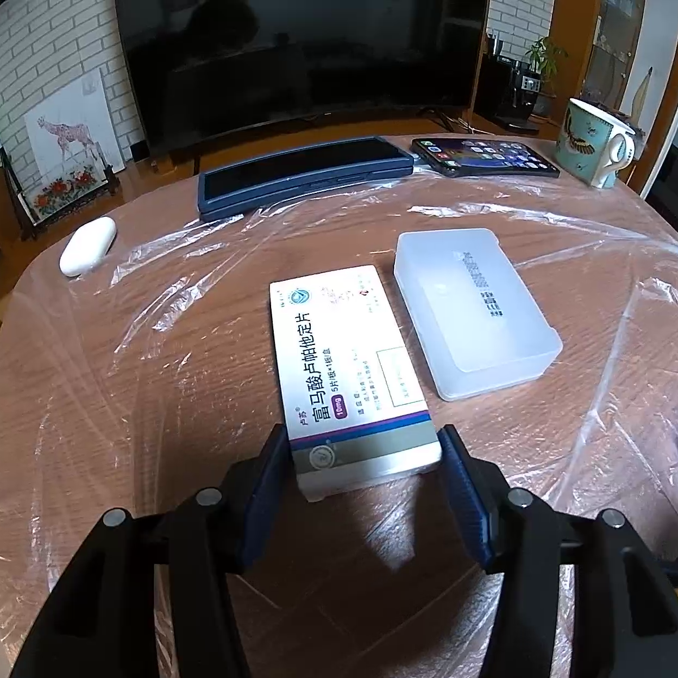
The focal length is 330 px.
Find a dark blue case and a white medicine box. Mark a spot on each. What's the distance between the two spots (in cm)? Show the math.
Dark blue case: at (308, 178), depth ≈ 19.8 cm
White medicine box: at (343, 358), depth ≈ 12.0 cm
Difference in the image plane ≈ 12.2 cm
Depth difference = 19.8 − 12.0 = 7.8 cm
Total distance = √(difference in the image plane² + depth difference²) = √(12.2² + 7.8²) = 14.5 cm
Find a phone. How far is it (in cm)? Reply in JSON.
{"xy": [484, 158], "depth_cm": 24.5}
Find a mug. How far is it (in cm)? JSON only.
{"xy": [593, 142], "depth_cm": 22.5}
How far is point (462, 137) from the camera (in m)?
0.284
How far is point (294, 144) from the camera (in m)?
0.911
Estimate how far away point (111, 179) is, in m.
0.802
